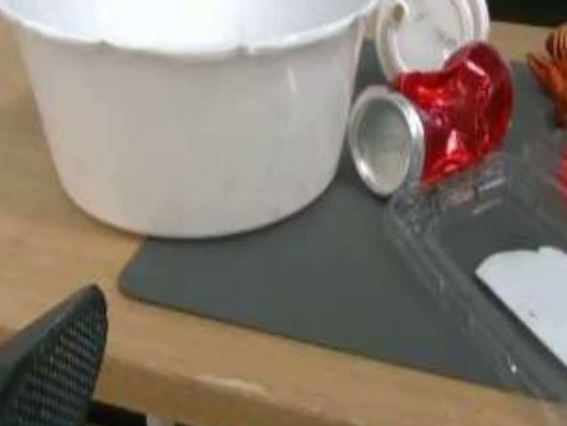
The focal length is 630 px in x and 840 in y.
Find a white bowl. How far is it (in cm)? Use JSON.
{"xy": [190, 59], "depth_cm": 28.9}
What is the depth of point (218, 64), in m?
0.293
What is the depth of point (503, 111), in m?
0.440
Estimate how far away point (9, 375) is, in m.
0.089
